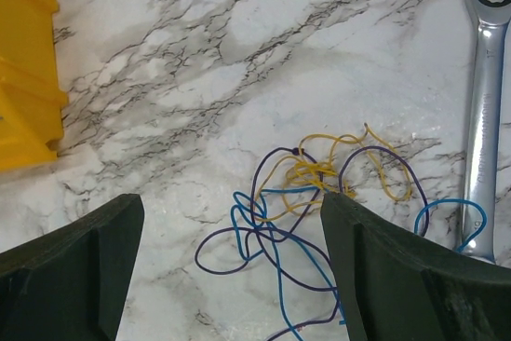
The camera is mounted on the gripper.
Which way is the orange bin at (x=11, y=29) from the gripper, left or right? Left!
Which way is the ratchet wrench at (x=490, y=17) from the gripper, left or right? Right!
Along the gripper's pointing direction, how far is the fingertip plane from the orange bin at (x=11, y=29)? About 16.4 centimeters along the axis.
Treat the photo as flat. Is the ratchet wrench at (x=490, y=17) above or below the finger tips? The ratchet wrench at (x=490, y=17) appears above the finger tips in the photo.
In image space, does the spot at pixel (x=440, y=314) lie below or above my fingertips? In the image, the spot at pixel (x=440, y=314) is below the fingertips.
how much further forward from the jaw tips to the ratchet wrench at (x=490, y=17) Looks like 13.7 centimeters.
